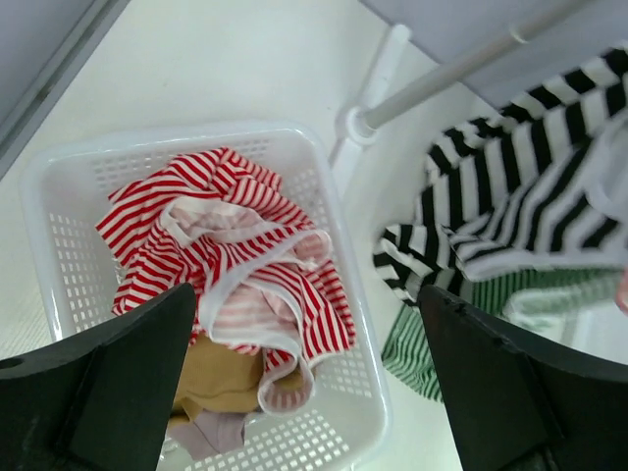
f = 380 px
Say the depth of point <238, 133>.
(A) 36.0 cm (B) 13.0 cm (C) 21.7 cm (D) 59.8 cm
A
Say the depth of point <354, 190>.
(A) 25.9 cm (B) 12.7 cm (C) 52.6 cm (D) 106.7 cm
C
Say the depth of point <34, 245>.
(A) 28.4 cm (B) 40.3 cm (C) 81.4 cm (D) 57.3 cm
A
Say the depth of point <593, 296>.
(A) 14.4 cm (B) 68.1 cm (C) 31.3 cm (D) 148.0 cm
C
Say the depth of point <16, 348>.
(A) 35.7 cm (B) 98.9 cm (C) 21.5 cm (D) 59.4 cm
A
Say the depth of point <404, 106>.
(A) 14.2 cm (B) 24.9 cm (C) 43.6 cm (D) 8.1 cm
C
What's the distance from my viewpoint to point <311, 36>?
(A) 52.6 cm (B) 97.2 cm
A
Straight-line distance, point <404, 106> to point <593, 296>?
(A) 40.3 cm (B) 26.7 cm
B
